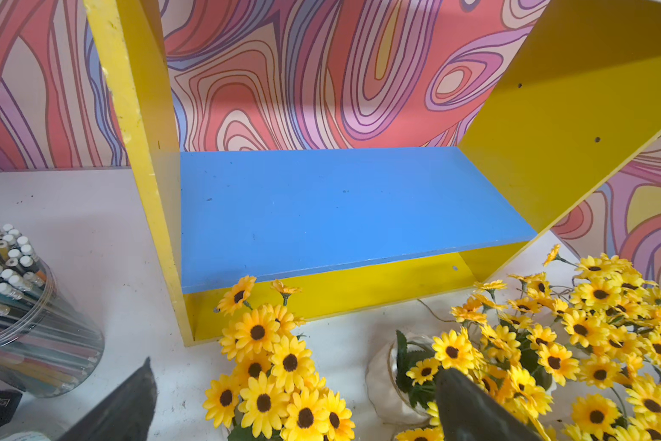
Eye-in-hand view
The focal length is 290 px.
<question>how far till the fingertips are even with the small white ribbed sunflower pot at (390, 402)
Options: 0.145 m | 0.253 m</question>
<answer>0.145 m</answer>
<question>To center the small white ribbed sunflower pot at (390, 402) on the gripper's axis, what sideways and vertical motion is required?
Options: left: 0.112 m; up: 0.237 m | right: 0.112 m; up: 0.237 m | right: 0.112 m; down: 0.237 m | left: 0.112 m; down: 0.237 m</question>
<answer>right: 0.112 m; down: 0.237 m</answer>
